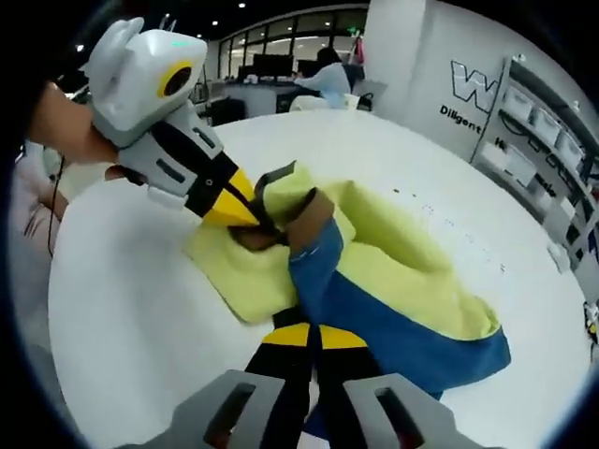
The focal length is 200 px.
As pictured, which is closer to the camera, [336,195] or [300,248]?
[300,248]

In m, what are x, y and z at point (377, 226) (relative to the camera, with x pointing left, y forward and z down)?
(-0.059, 0.168, -0.006)

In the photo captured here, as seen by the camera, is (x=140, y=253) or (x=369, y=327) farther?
(x=140, y=253)

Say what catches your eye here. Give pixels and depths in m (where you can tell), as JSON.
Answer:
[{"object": "lettered wall", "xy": [473, 99]}, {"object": "desk", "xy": [281, 140], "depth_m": 0.386}, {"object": "garment", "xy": [393, 252], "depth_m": 0.165}]

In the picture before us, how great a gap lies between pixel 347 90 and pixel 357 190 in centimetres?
202.0

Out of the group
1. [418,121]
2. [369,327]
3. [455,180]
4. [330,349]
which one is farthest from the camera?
[418,121]

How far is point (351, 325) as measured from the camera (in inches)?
4.98

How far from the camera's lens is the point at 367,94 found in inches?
64.44

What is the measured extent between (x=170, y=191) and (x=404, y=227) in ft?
0.615

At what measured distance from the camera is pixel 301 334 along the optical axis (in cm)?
9.1

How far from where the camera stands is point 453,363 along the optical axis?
0.098 meters

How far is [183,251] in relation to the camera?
173 millimetres

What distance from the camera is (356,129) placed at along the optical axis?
1.714ft

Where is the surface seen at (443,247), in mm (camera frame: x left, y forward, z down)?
(-174, 218, 17)

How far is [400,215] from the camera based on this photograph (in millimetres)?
165

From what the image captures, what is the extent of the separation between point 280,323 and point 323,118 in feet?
2.054

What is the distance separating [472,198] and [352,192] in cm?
38.6

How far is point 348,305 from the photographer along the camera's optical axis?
0.444 feet
